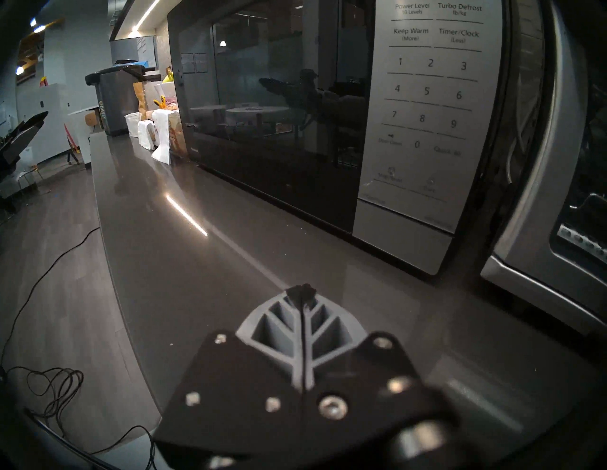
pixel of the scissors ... Not in this picture
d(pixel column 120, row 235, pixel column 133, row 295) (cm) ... 12.0
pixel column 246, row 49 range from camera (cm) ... 23.3
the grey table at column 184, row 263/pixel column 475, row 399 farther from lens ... grey table at column 184, row 263
